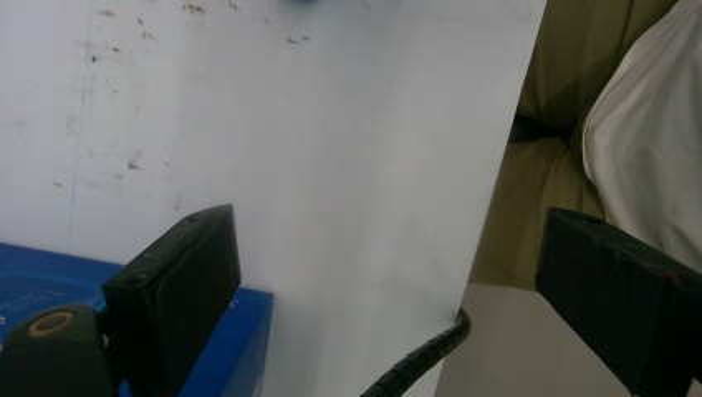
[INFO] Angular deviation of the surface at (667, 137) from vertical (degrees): 38
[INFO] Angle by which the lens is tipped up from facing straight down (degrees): 9
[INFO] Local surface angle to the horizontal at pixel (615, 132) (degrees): 15
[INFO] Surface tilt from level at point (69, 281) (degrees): 90
